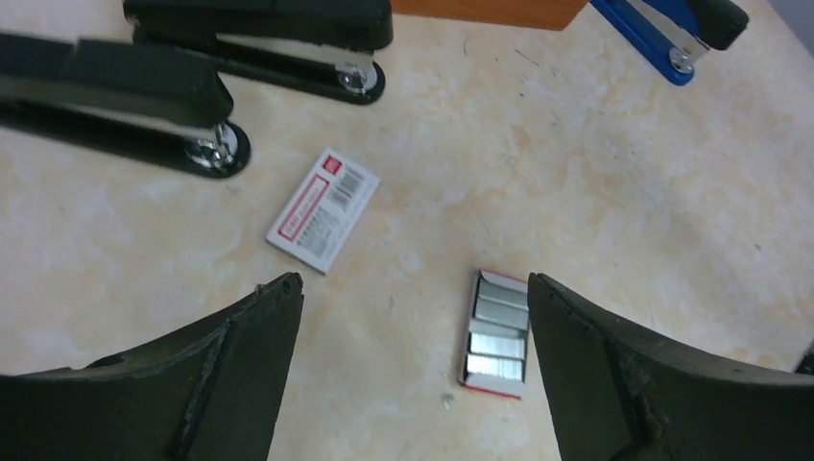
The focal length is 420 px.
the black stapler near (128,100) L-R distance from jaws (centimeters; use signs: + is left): 12.5
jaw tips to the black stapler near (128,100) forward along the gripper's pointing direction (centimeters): 7.8
